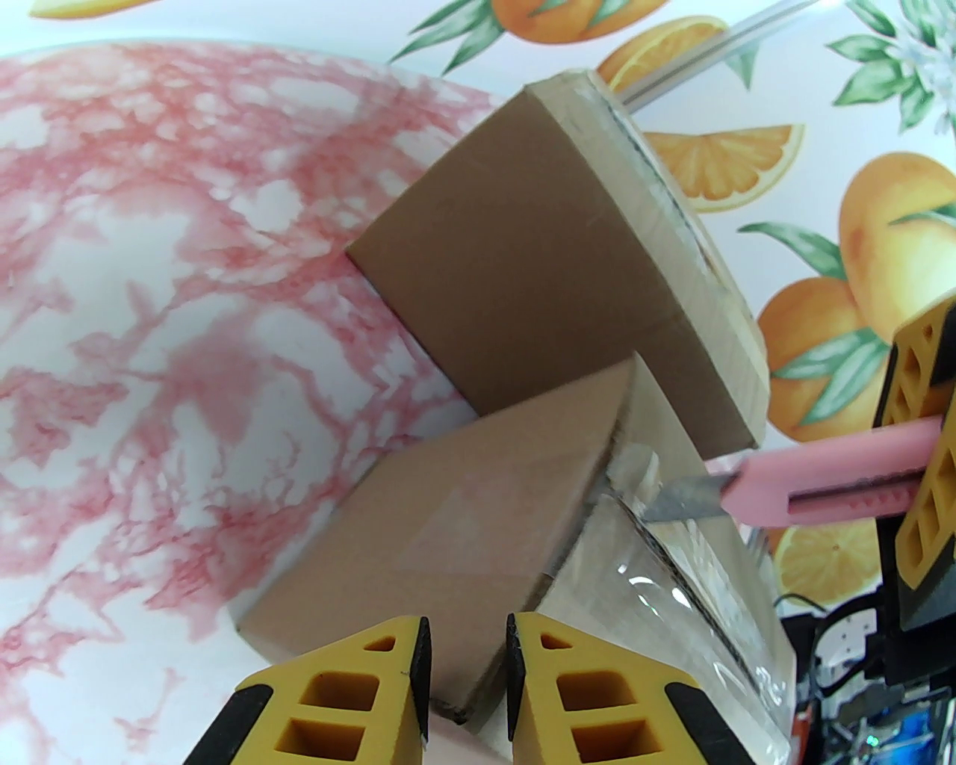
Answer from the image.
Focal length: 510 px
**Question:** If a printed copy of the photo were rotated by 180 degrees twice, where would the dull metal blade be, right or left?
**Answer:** right

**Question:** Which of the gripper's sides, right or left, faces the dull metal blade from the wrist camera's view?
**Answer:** right

